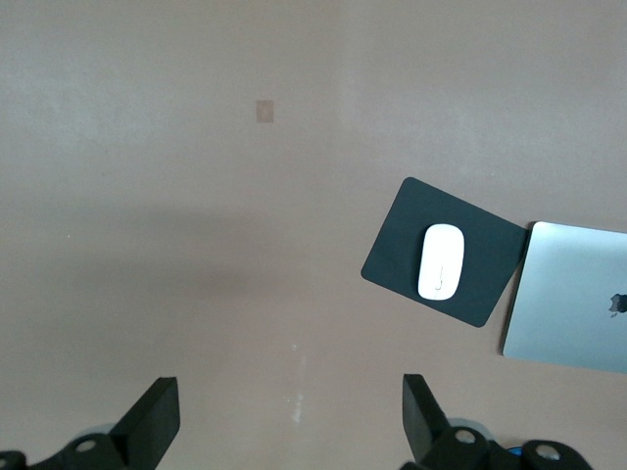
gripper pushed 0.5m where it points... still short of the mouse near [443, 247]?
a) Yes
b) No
b

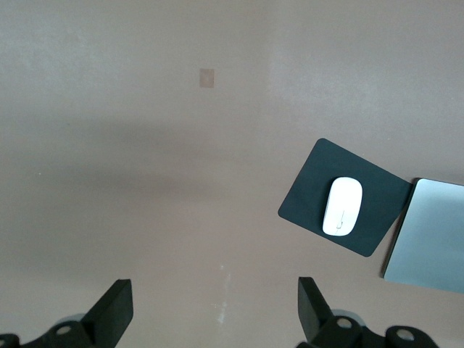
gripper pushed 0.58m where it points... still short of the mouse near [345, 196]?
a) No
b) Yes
a

